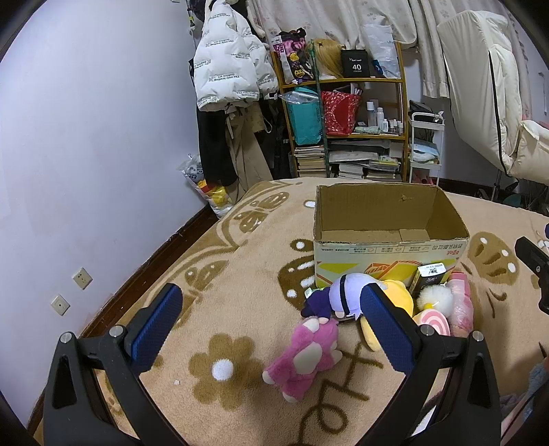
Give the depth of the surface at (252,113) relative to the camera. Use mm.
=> 1109 mm.
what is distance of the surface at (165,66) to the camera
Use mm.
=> 918 mm.
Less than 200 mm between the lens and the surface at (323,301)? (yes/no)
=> No.
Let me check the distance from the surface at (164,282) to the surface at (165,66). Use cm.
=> 128.7 cm.
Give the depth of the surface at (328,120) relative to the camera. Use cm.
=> 103.0 cm.
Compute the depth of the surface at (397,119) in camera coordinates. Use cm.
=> 101.3 cm.
